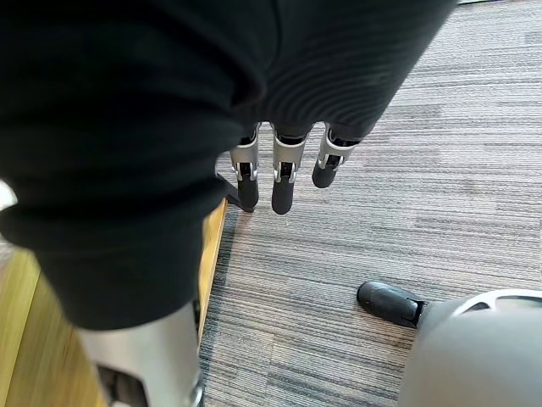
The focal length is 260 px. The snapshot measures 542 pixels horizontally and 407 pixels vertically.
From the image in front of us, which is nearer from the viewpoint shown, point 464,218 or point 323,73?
point 323,73

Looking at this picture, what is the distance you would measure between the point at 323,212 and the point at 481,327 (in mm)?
427

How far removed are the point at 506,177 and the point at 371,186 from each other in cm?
24.7

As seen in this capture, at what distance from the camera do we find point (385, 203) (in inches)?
21.69

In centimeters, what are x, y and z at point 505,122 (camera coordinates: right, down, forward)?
(48.9, -18.8, 51.3)

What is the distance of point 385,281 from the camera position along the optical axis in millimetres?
520

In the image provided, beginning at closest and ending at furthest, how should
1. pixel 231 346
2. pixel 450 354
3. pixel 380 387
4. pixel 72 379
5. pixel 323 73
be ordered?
pixel 323 73 < pixel 450 354 < pixel 72 379 < pixel 380 387 < pixel 231 346

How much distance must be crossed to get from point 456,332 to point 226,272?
20.15 inches

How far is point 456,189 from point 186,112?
61.9cm

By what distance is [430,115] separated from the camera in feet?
1.837

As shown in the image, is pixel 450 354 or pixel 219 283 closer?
pixel 450 354

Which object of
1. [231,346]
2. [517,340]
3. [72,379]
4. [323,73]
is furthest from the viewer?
[231,346]

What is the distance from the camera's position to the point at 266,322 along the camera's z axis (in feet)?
1.892

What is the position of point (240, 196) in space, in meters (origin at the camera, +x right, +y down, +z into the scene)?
(-0.015, -0.012, 0.165)

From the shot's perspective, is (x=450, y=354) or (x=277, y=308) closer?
(x=450, y=354)

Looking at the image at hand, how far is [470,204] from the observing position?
50.3 centimetres

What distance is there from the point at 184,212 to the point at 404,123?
0.651 metres

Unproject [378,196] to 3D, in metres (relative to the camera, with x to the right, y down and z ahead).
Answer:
(0.249, -0.040, 0.558)

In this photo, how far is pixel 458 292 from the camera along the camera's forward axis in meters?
0.479

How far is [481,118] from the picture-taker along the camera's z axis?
52.9 centimetres

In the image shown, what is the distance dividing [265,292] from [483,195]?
19.20 inches

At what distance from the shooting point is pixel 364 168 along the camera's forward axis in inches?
22.84

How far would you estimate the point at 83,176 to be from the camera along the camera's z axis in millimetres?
41
